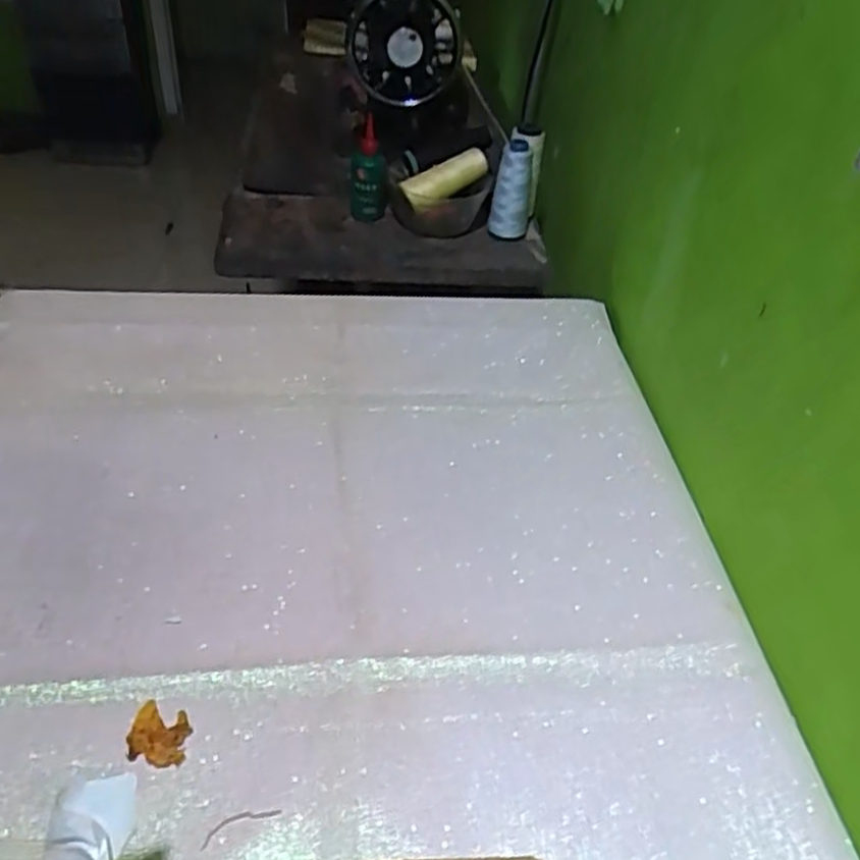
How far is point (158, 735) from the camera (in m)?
0.445
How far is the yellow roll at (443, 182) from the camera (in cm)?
91.6
